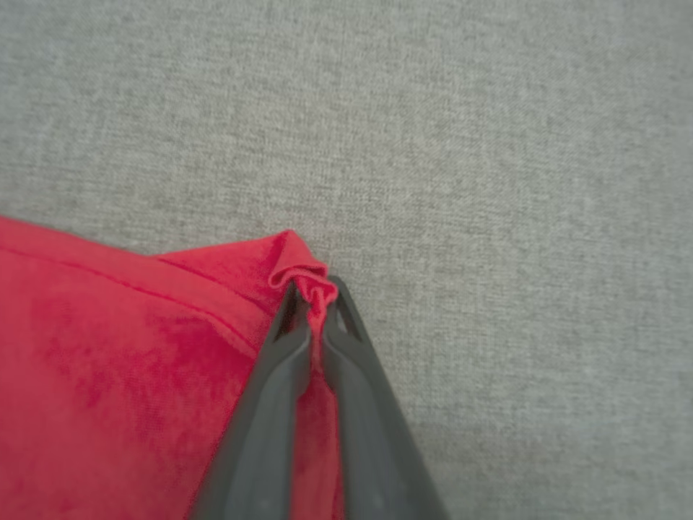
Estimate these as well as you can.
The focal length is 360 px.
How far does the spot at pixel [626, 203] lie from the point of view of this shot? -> 124 mm
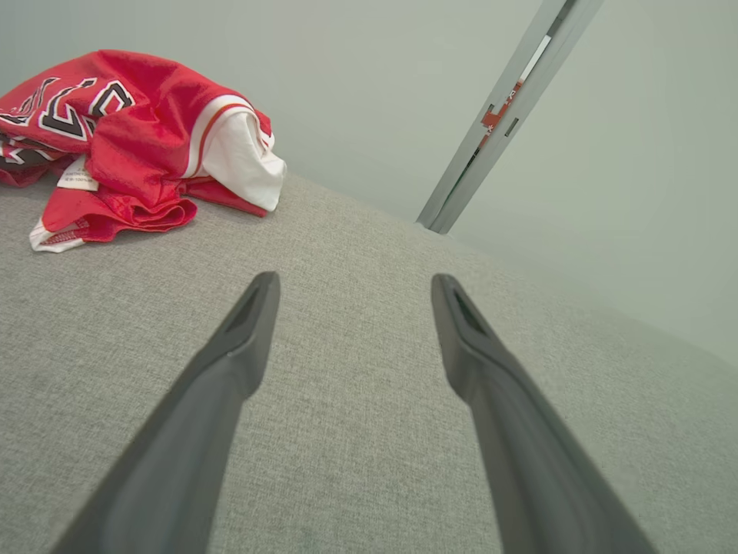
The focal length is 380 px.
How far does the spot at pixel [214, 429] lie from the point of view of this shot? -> 66 mm
